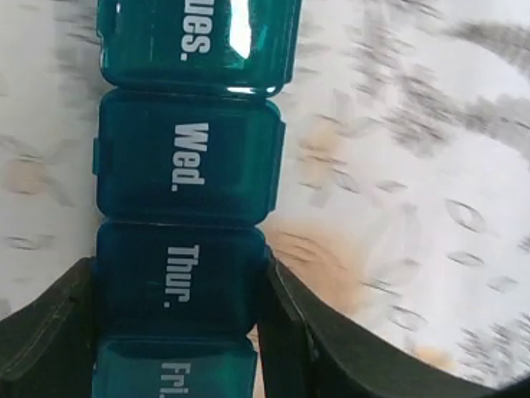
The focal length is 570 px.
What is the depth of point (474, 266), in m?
0.16
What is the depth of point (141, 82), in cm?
11.4
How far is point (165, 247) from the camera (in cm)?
12.5
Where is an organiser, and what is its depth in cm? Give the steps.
Pixel: (191, 19)
Opposite edges: (100, 13), (296, 27)
Size in pixels = sqrt((296 - 100)^2 + (27 - 13)^2) = 196 px
Real size: about 4.0 cm
Depth = focal length * real size / size in pixels = 570 * 4.0 / 196 = 11.6 cm
